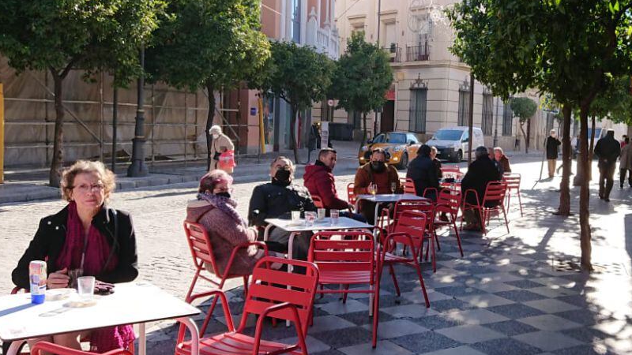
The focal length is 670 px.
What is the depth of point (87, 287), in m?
3.348
